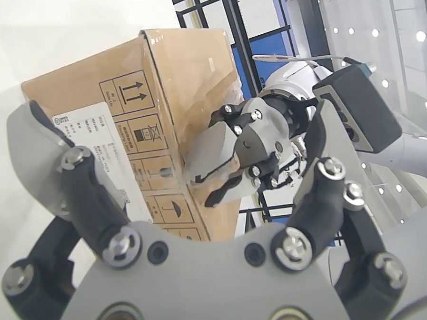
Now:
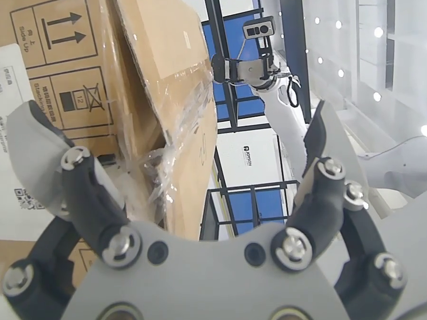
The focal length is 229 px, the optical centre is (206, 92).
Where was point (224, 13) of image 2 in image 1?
[250, 35]
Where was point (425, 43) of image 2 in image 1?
out of view
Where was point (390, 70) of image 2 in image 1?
out of view
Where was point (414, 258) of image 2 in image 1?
out of view
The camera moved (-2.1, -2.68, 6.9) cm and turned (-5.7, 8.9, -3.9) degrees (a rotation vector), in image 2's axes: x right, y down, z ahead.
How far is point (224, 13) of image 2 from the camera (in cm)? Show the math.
In image 1: (250, 35)
Lens distortion: small
Corrected for the turn = (250, 35) rotated by (5.7, -8.9, 3.9) degrees = (219, 13)
Parallax in x = 219 - 224 = -5 px, too small to triangulate
Estimated depth ≈ 281.6 cm
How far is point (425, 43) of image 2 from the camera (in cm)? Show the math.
In image 1: out of view, so can't triangulate
Estimated depth ≈ 369.5 cm
